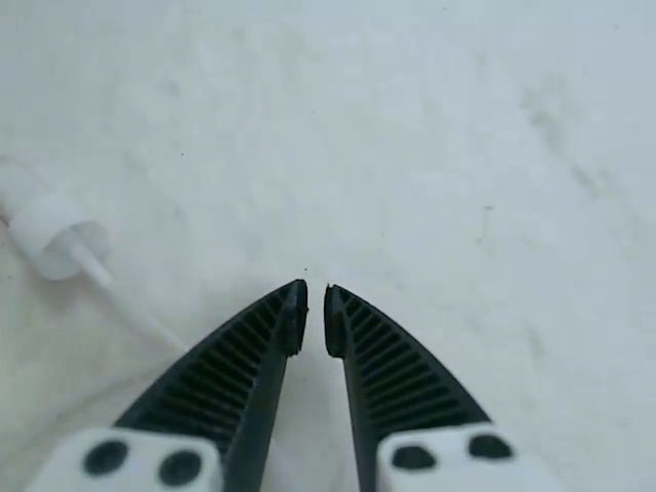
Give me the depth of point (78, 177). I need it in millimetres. 182 millimetres
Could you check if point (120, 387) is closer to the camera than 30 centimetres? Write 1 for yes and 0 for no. 1
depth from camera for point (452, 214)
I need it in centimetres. 17 centimetres
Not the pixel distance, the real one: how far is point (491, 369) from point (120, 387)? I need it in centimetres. 13 centimetres
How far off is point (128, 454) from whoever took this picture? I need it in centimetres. 7 centimetres
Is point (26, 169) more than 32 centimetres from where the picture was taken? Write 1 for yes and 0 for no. 0
